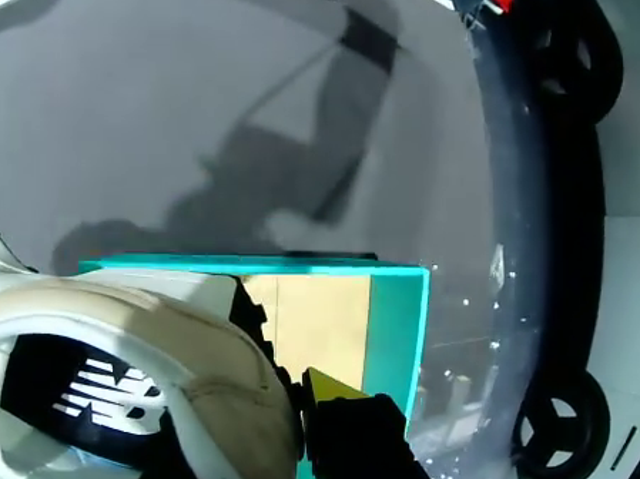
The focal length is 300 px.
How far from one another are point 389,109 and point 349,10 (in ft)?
0.744

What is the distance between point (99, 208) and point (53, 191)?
0.311 feet

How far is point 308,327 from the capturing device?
430 mm

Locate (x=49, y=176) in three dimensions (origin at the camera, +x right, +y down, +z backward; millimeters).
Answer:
(-407, -108, -314)

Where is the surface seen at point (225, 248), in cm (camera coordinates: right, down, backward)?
(-12.8, 1.2, -39.8)

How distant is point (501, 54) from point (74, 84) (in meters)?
2.564

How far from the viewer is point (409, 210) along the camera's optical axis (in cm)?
48.3

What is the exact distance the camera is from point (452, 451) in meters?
0.533

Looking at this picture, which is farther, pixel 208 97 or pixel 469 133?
pixel 469 133

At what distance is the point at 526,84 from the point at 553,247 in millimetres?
1284

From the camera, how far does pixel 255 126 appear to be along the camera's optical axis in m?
0.410

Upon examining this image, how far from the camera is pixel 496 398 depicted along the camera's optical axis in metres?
1.620

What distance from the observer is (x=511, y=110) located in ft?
5.460

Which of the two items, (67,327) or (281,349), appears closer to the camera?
(67,327)

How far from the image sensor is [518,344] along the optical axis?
65.13 inches

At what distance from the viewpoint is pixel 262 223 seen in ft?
1.358

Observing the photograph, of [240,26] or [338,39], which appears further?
[338,39]

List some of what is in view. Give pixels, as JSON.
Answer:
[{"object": "beige sneaker", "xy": [107, 345]}]
